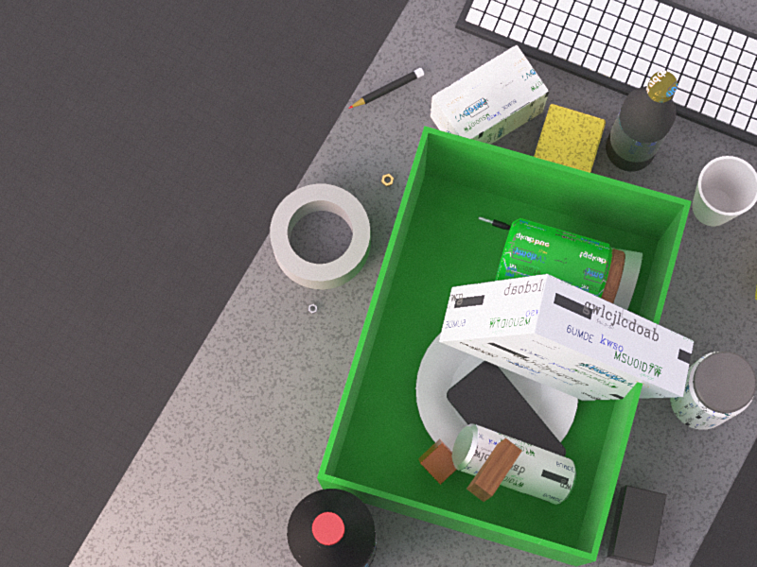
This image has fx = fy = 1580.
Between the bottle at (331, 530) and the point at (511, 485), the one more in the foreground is the bottle at (331, 530).
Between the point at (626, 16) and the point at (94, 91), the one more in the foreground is the point at (626, 16).
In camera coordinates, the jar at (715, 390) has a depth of 1.69 m.
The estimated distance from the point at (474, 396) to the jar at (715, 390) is 0.27 m.
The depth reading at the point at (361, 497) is 1.73 m.
